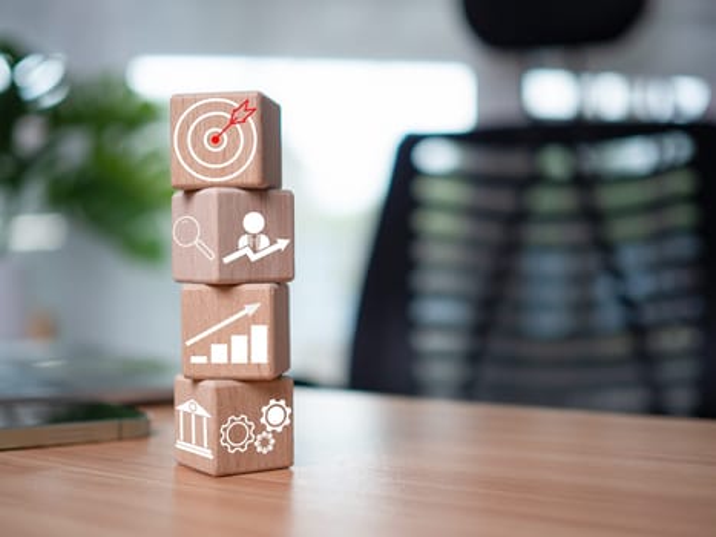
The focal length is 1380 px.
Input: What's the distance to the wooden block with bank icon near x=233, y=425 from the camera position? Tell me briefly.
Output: The camera is separated from the wooden block with bank icon near x=233, y=425 by 56.6 cm.
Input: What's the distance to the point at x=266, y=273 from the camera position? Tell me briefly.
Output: The camera is separated from the point at x=266, y=273 by 56.7 cm.
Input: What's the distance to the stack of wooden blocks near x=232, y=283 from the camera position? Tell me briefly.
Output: The camera is separated from the stack of wooden blocks near x=232, y=283 by 56.3 cm.
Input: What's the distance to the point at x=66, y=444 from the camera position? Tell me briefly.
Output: The camera is separated from the point at x=66, y=444 by 63.1 cm.
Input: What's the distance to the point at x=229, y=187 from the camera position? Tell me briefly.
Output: The camera is separated from the point at x=229, y=187 by 56.3 cm.
